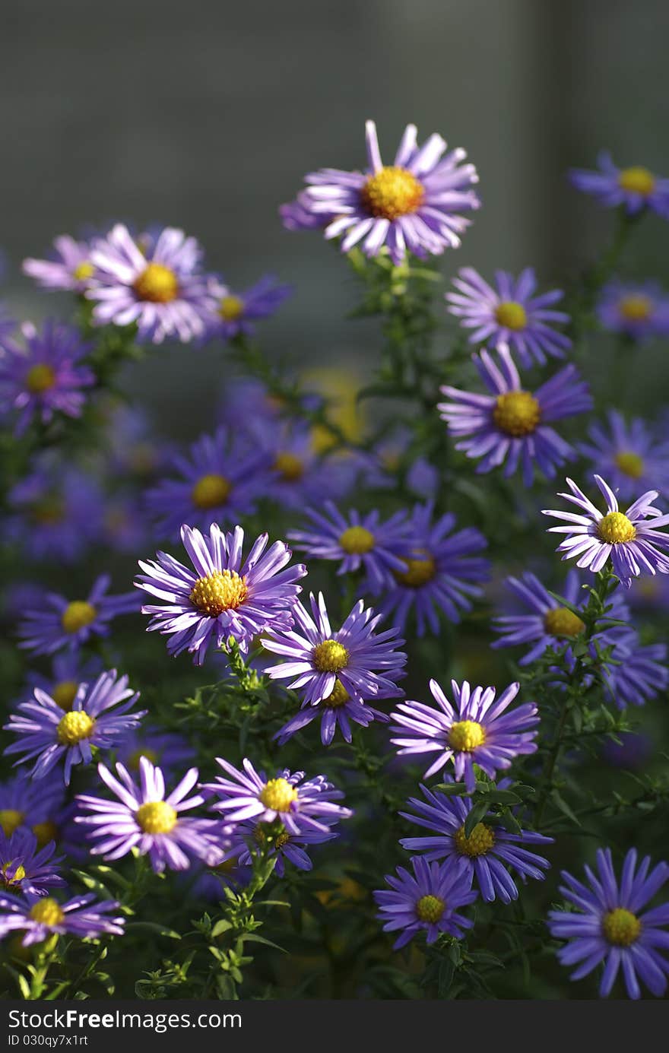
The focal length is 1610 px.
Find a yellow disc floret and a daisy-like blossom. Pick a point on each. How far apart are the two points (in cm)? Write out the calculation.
Yellow disc floret: at (392, 193), depth ≈ 27.4 cm
Daisy-like blossom: at (394, 199), depth ≈ 27.4 cm
Difference across the image ≈ 0.1 cm
Depth difference = 27.4 - 27.4 = 0.0 cm
Distance = √(difference across the image² + depth difference²) = √(0.1² + 0.0²) = 0.1 cm
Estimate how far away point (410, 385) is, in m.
0.302
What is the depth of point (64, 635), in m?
0.276
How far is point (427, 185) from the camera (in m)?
0.280
